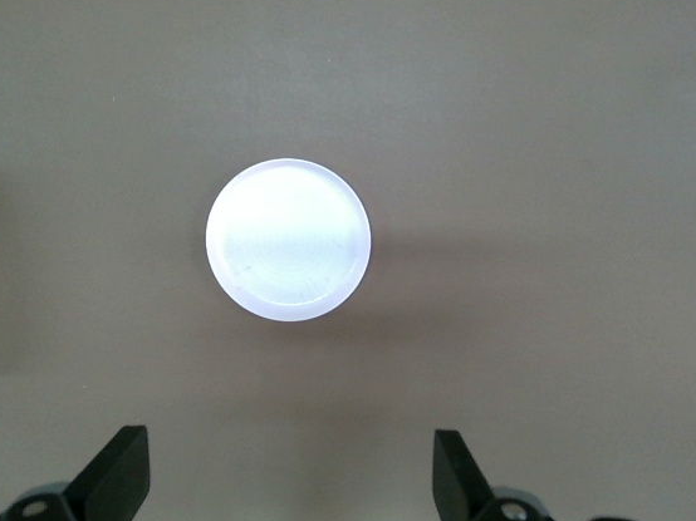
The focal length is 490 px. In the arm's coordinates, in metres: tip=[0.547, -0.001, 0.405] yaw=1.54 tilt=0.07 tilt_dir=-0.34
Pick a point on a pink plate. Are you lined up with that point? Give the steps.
Pink plate: pixel (289, 239)
Where the gripper would land: (322, 251)
Gap right in the image ~ -0.036 m
Gap up in the image ~ 0.015 m
Image right, in the arm's axes = (cos(yaw), sin(yaw)) = (cos(1.54), sin(1.54)) = (0.031, 1.000)
Image up, in the arm's axes = (-sin(yaw), cos(yaw)) = (-1.000, 0.031)
Move = gap right * image right + gap up * image up = -0.036 * (0.031, 1.000) + 0.015 * (-1.000, 0.031) = (-0.016, -0.036) m
Target = tip + move = (0.547, -0.001) + (-0.016, -0.036) = (0.531, -0.037) m
Length of the move = sqrt((-0.016)**2 + (-0.036)**2) = 0.039 m
Lined up (within 0.02 m)? 0.039 >= 0.02, so no
